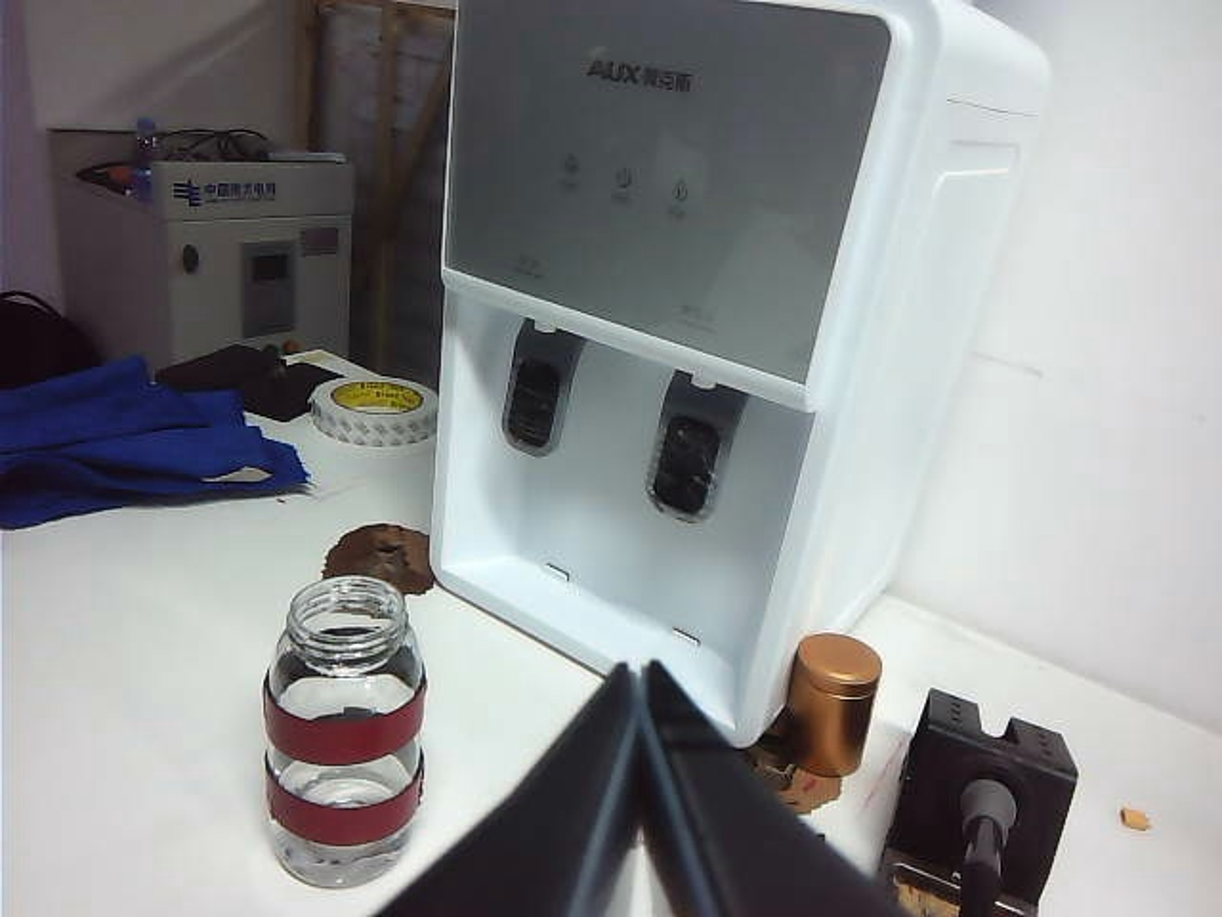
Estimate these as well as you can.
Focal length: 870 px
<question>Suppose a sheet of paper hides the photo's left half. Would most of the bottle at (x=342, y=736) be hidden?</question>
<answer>yes</answer>
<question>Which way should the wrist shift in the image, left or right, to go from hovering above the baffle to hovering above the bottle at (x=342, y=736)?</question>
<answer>left</answer>
